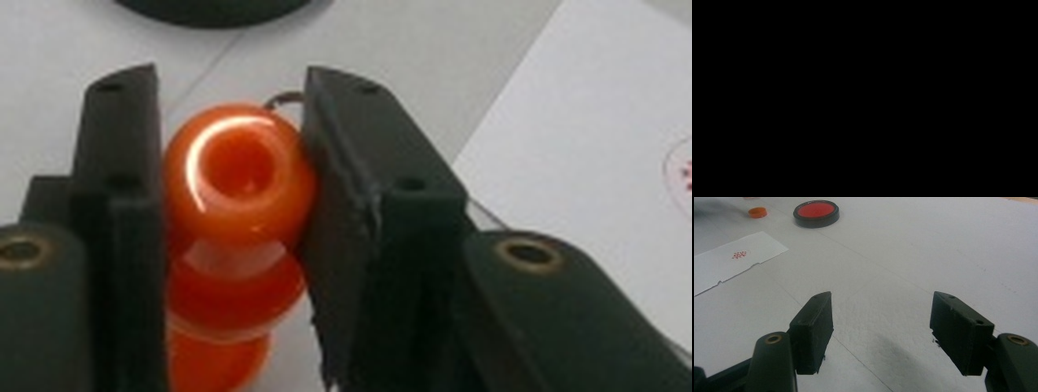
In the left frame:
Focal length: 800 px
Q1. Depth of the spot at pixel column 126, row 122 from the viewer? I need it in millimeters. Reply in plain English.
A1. It's about 95 millimetres away.

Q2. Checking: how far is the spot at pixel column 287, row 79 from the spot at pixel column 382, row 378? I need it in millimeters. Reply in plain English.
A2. My estimate is 90 millimetres.

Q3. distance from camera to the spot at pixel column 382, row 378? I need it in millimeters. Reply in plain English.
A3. 91 millimetres.

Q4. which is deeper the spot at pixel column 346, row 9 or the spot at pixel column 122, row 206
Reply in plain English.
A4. Probably the spot at pixel column 346, row 9.

